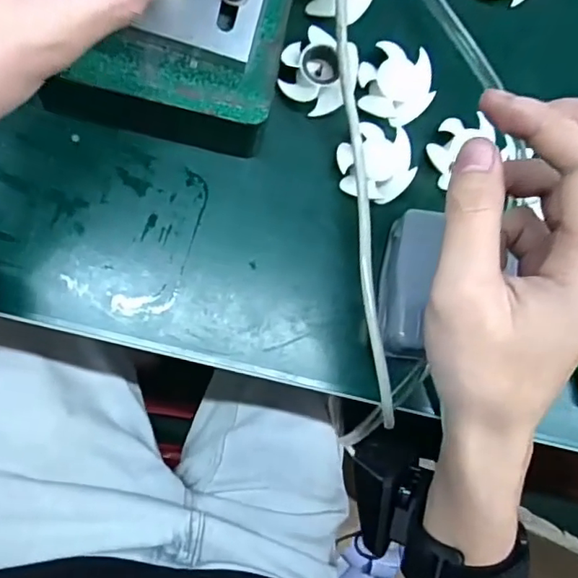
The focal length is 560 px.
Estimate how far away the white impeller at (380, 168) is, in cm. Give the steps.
Endpoints: (375, 123), (375, 204)
Actual size: about 4.7 cm
Size in pixels = 204 - 123 = 81 px
Depth = focal length * actual size / size in pixels = 560 * 4.7 / 81 = 32.5 cm
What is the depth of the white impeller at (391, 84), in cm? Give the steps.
Endpoints: (396, 43), (396, 127)
Actual size: about 4.9 cm
Size in pixels = 127 - 43 = 84 px
Depth = focal length * actual size / size in pixels = 560 * 4.9 / 84 = 32.7 cm
